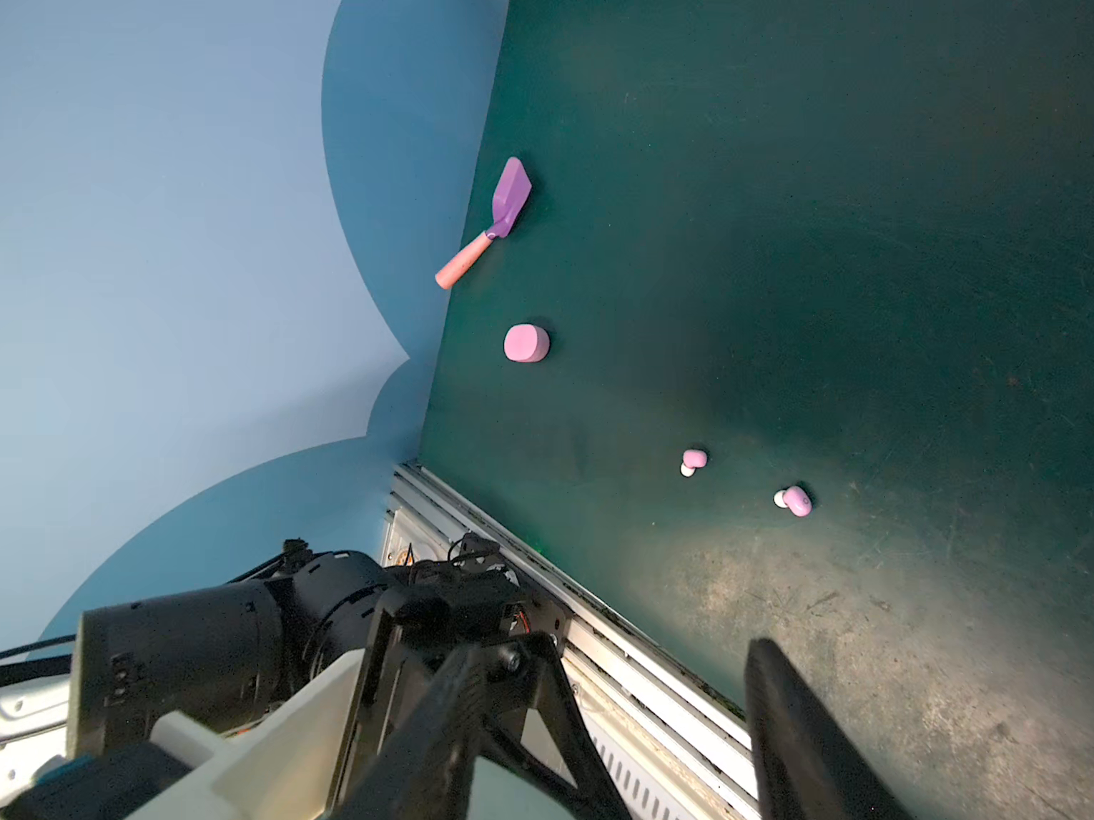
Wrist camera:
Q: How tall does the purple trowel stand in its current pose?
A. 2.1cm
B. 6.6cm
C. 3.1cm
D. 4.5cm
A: C
